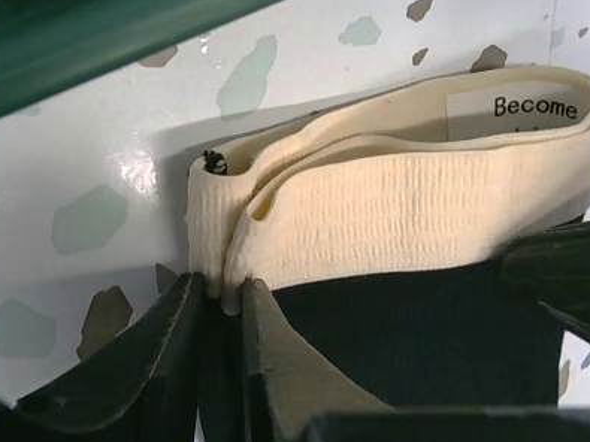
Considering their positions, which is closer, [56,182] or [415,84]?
[56,182]

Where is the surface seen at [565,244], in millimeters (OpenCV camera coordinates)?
(69, 6, 153)

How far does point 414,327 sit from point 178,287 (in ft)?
0.299

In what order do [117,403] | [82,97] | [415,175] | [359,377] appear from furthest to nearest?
[359,377]
[415,175]
[82,97]
[117,403]

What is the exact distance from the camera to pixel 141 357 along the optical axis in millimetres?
90

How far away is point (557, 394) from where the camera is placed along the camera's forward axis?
256 mm

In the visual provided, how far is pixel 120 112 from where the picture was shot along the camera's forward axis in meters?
0.130

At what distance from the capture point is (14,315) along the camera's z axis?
133mm

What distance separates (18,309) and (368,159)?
9.3cm

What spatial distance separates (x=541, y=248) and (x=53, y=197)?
12.3 cm

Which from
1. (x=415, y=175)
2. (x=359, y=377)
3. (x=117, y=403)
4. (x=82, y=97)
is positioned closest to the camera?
(x=117, y=403)

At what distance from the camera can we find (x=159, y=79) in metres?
0.133

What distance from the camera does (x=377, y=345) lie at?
18.6cm

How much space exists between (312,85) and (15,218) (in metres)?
0.082

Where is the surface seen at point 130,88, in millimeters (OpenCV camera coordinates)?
(-38, -30, 130)

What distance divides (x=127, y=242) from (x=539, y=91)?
130mm

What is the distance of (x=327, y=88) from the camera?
0.159 meters

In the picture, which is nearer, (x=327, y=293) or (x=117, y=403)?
(x=117, y=403)

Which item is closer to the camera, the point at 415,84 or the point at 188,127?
the point at 188,127

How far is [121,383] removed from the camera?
80 millimetres

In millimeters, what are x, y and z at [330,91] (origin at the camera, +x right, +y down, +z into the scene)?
(10, -36, 160)

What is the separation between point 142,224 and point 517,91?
0.396ft

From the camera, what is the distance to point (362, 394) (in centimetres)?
7.8
